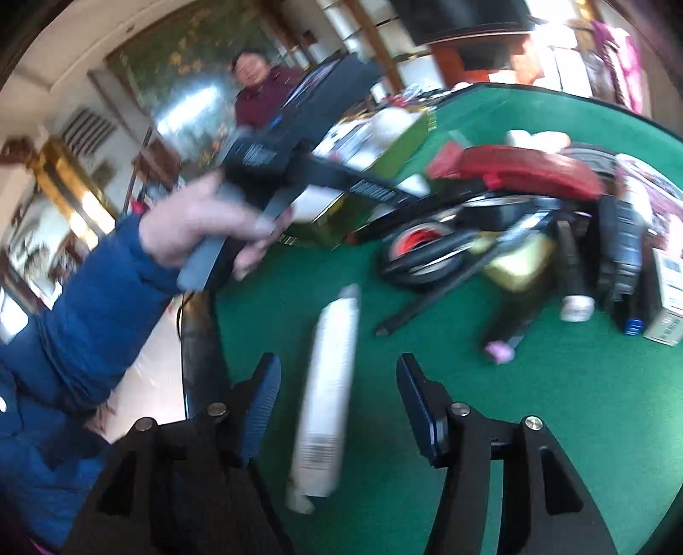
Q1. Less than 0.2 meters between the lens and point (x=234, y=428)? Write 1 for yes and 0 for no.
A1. 1

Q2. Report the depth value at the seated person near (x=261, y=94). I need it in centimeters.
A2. 98.1 centimeters

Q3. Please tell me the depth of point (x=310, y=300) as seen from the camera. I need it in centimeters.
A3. 23.3 centimeters

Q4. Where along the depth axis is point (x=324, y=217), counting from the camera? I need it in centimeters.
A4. 25.2 centimeters

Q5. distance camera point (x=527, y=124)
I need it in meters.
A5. 0.263 meters

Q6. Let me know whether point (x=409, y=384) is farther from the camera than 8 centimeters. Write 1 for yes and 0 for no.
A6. 1

